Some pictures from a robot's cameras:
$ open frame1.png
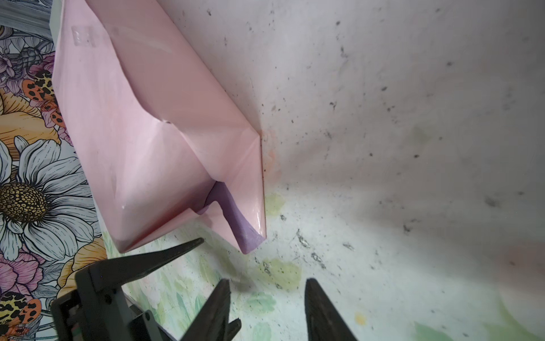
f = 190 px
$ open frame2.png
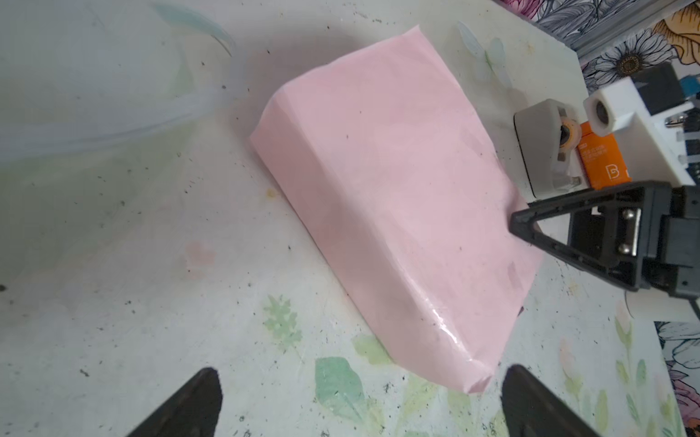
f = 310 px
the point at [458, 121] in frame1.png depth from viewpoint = 8.6 centimetres
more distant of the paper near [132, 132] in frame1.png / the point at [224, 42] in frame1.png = the point at [224, 42] in frame1.png
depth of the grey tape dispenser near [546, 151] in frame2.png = 38.6 centimetres
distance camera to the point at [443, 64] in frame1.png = 8.5 centimetres
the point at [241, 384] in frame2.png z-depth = 19.1 centimetres
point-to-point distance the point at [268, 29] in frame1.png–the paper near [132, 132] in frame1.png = 11.0 centimetres
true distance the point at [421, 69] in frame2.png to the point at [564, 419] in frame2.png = 22.8 centimetres
